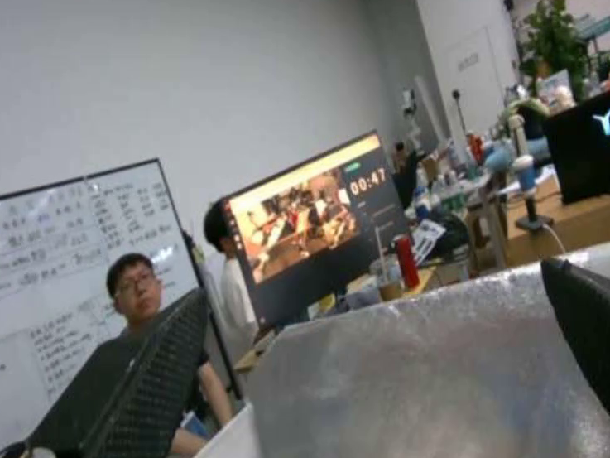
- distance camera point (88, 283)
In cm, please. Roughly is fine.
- Around 239 cm.
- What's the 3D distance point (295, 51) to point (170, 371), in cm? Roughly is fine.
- Around 458 cm.
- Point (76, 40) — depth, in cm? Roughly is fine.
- 269 cm, roughly.
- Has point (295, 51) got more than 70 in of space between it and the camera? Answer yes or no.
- Yes
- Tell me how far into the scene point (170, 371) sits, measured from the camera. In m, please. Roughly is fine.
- 0.09 m from the camera.
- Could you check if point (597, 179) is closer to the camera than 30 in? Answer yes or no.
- No
